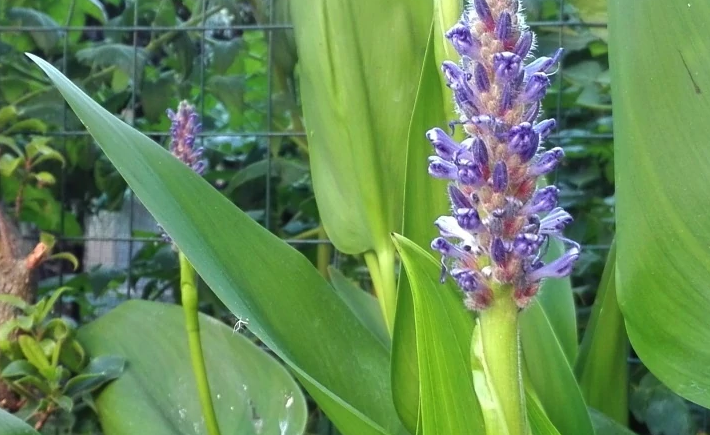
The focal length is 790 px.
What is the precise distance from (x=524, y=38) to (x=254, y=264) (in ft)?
0.90

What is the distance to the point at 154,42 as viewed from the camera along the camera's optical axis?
1043mm

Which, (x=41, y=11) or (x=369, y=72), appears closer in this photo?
(x=369, y=72)

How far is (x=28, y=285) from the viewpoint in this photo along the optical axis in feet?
2.56

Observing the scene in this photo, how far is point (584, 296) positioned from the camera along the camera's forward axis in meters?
0.98

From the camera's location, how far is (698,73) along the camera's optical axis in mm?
437

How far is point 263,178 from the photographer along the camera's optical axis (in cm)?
105

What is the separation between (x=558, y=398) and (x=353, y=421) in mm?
119

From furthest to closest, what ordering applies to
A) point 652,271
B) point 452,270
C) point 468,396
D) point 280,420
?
point 280,420
point 652,271
point 468,396
point 452,270

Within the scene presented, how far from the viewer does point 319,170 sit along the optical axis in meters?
0.62

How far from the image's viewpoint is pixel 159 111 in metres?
1.03

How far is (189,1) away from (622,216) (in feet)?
2.68

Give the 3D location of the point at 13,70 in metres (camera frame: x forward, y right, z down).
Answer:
(1.08, -0.45, -0.19)

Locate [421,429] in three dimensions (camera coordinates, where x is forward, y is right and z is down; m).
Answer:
(0.35, 0.03, 0.10)

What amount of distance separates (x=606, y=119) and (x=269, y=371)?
0.57 m

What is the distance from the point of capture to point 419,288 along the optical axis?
30 cm

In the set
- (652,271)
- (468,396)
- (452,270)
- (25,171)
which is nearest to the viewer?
(452,270)

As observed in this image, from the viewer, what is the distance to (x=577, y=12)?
0.97 m

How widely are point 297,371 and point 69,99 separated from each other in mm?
197

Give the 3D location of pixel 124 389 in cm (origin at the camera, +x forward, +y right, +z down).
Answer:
(73, -21, 16)

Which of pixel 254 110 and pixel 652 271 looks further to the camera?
pixel 254 110

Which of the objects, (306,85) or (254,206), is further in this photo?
(254,206)

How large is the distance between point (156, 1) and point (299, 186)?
13.1 inches
